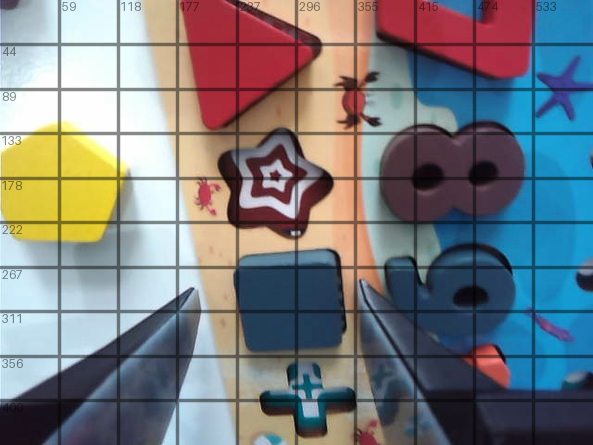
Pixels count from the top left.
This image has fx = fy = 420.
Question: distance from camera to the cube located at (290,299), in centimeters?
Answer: 13.4

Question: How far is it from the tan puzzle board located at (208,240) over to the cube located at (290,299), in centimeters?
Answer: 3.2

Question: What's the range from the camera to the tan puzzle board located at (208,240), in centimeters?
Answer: 13.6

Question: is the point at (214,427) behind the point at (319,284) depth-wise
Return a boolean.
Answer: true

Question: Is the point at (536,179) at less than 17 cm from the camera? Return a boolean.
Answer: true

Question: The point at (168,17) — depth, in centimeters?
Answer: 11.3

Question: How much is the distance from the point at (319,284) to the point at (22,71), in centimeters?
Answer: 10.4

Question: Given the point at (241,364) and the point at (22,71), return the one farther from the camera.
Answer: point at (241,364)

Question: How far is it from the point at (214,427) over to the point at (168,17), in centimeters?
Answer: 14.3

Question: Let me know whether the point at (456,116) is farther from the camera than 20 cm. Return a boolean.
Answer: false

